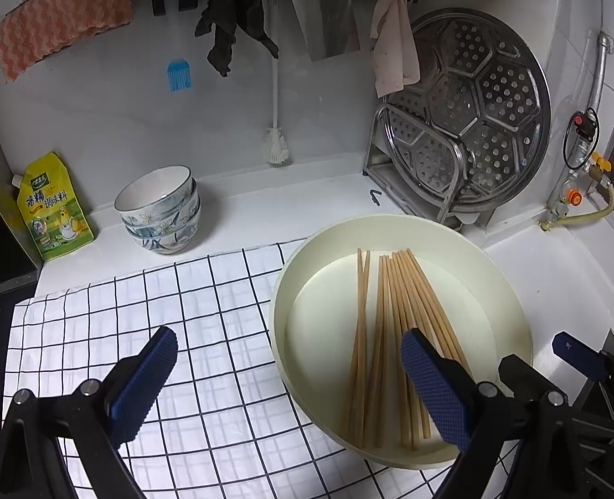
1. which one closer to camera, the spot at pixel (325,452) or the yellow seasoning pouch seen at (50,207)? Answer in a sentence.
In this photo, of the spot at pixel (325,452) and the yellow seasoning pouch seen at (50,207), the one closer to the camera is the spot at pixel (325,452).
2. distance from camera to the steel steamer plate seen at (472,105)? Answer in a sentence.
In this image, the depth of the steel steamer plate seen at (472,105) is roughly 29.8 cm.
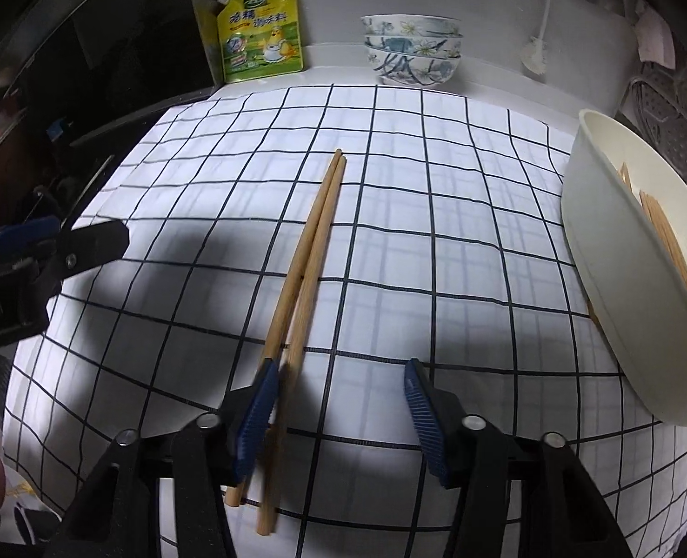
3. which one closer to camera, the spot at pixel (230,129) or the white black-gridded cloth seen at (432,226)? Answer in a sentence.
In this photo, of the spot at pixel (230,129) and the white black-gridded cloth seen at (432,226), the one closer to the camera is the white black-gridded cloth seen at (432,226).
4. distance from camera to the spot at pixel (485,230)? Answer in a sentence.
In this image, the depth of the spot at pixel (485,230) is roughly 17.0 cm.
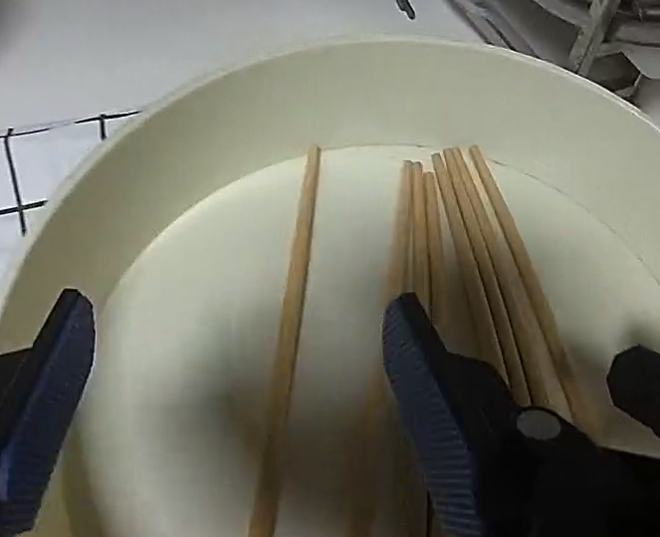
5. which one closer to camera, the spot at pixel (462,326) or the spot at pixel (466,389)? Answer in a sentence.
In this photo, of the spot at pixel (462,326) and the spot at pixel (466,389), the one closer to the camera is the spot at pixel (466,389).
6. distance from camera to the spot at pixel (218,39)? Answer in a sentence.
In this image, the depth of the spot at pixel (218,39) is roughly 34.6 cm.
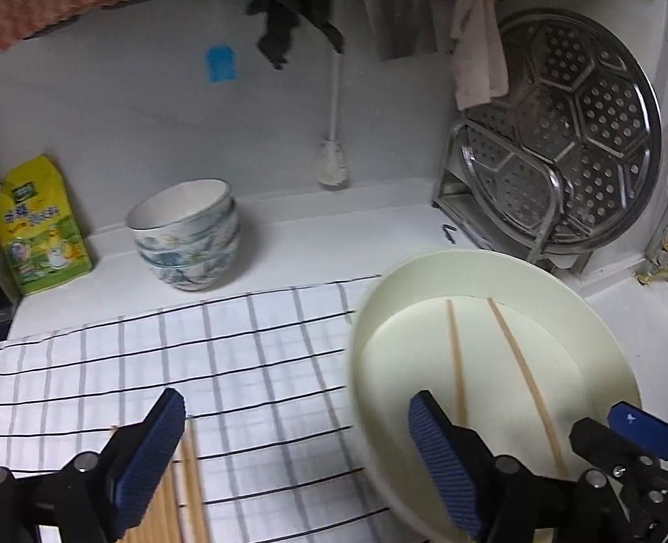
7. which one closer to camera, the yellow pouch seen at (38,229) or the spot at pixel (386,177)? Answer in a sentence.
In this photo, of the yellow pouch seen at (38,229) and the spot at pixel (386,177), the one closer to the camera is the yellow pouch seen at (38,229).
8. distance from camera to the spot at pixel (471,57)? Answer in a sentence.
In this image, the depth of the spot at pixel (471,57) is roughly 33.7 cm.
